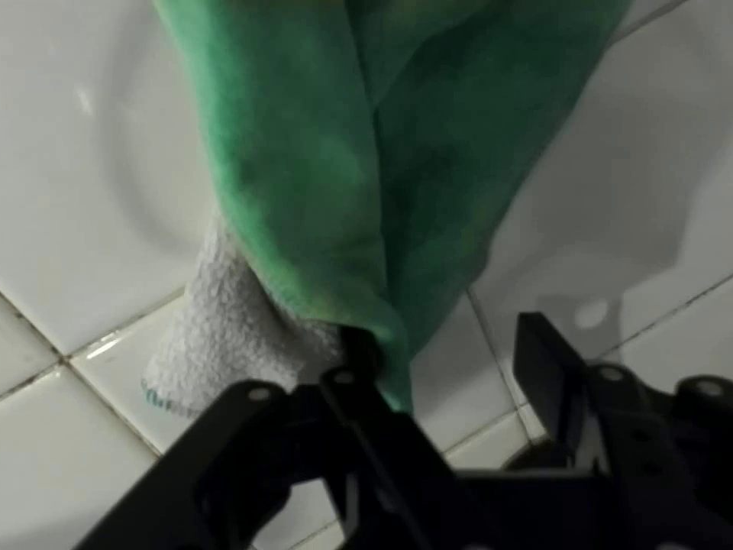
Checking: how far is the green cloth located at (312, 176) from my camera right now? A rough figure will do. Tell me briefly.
13 cm from the camera.

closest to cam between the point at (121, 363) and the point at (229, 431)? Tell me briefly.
That's the point at (229, 431).

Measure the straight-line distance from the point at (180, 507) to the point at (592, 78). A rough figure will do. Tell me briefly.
Straight line: 16 cm.

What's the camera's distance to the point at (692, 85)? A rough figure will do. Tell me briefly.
About 18 cm.

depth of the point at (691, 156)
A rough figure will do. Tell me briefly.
19 cm from the camera.

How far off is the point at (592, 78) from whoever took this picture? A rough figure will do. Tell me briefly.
I'd estimate 17 cm.

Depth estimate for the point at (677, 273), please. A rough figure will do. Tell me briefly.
About 21 cm.

